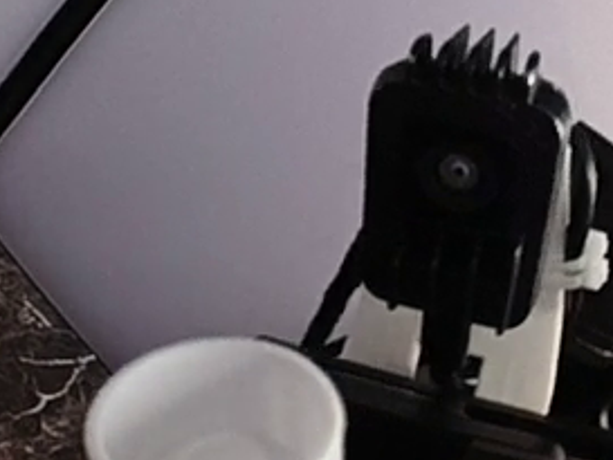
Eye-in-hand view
- Camera distance of pixel <194, 113> in cm?
- 85.5 cm
- What's the range from the camera to pixel <153, 322> in cm?
- 87.0 cm
- Could you work out the distance between pixel <513, 79> and pixel <153, 322> in cm?
- 78.3 cm
- Estimate how far from the lens pixel <1, 272> is. [cm]
- 78.9 cm
- Let me know the depth of pixel <513, 79>. [cm]
- 12.7 cm
- How much distance separates the camera from pixel <162, 288> in cm?
- 86.7 cm
- how far away is pixel <16, 328> from the camera in this shot
[cm]
- 73.2 cm
- What is the depth value of pixel <23, 155> in cm?
- 91.8 cm
